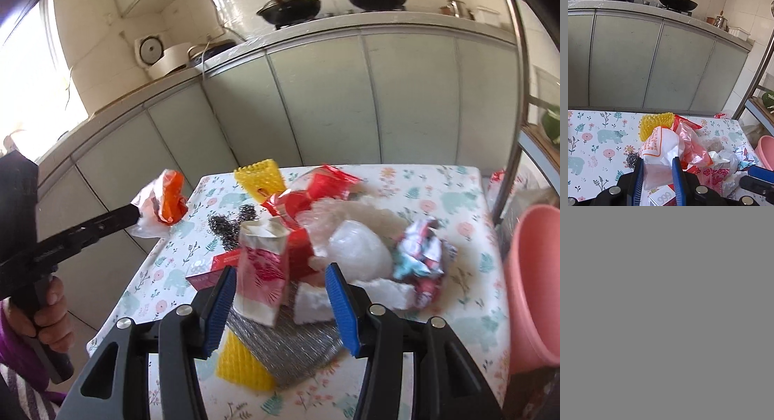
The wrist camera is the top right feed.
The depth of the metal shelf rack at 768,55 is 0.594 metres.
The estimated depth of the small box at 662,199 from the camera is 0.169 metres.
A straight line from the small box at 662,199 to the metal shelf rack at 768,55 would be 0.738 metres long.
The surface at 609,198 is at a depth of 0.061 metres.
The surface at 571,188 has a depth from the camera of 0.169 metres.
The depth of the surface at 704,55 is 1.025 metres.
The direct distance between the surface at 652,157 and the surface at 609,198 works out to 0.066 metres.
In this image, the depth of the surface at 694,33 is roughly 0.911 metres.
